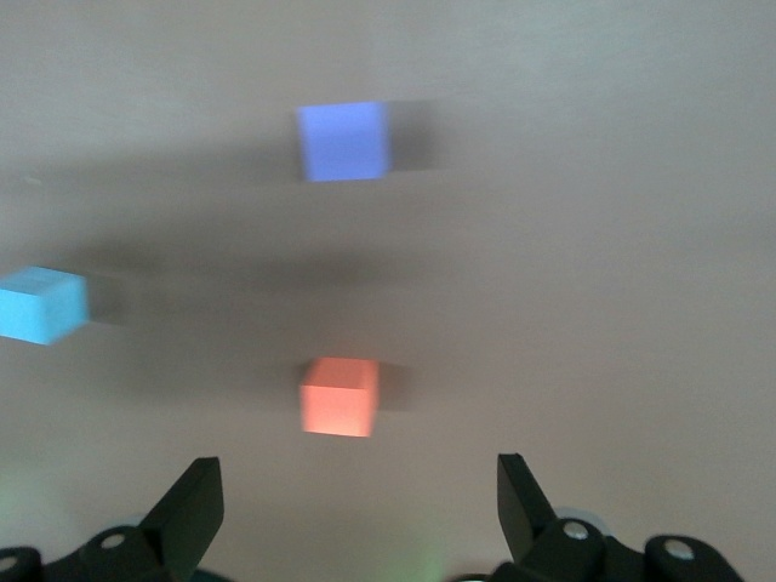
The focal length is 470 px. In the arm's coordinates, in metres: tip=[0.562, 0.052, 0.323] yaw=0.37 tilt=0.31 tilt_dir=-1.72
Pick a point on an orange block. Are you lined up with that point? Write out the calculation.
Orange block: at (341, 384)
Where the gripper would land: (427, 230)
Offset right in the image ≈ -0.082 m
Offset up in the image ≈ -0.151 m
Image right, in the arm's axes = (cos(yaw), sin(yaw)) = (cos(0.37), sin(0.37)) = (0.932, 0.362)
Image up, in the arm's axes = (-sin(yaw), cos(yaw)) = (-0.362, 0.932)
Move = offset right · image right + offset up · image up = -0.082 · (0.932, 0.362) + (-0.151) · (-0.362, 0.932) = (-0.022, -0.170) m
Goal = tip + move = (0.562, 0.052) + (-0.022, -0.170) = (0.540, -0.118) m
Distance to move = √((-0.022)² + (-0.170)²) = 0.171 m
Lined up (within 0.02 m)? 0.171 ≥ 0.02, so no
